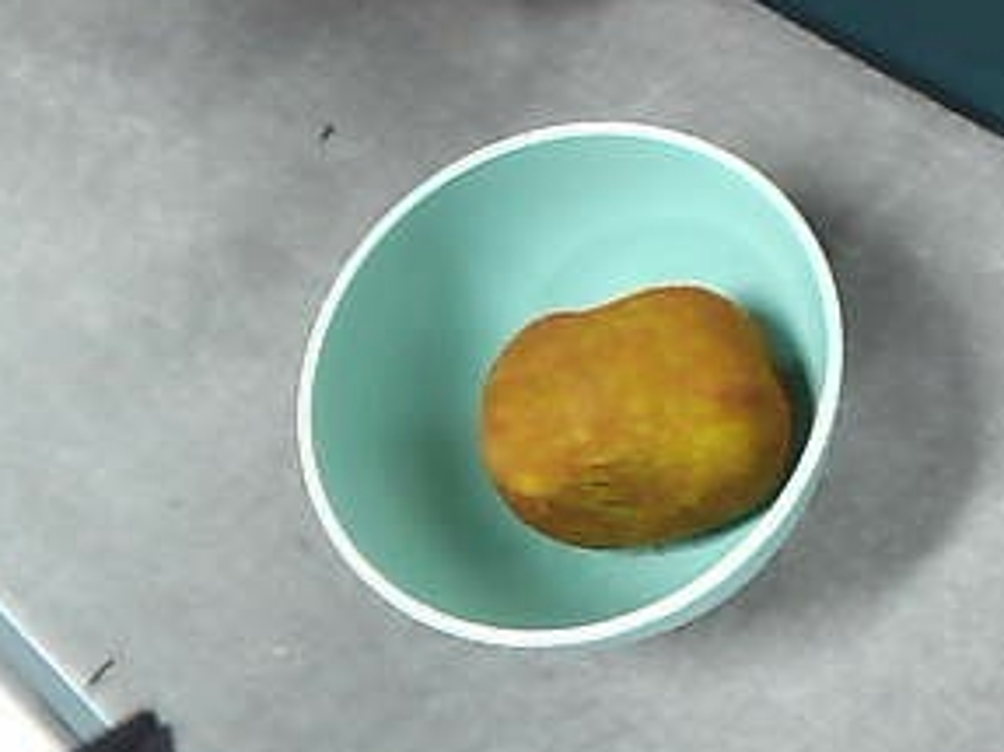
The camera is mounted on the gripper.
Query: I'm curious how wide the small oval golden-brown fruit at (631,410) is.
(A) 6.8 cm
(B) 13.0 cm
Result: A
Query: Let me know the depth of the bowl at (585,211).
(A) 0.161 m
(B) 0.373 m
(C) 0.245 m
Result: B
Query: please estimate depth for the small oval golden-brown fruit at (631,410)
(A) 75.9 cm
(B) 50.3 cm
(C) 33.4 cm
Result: C
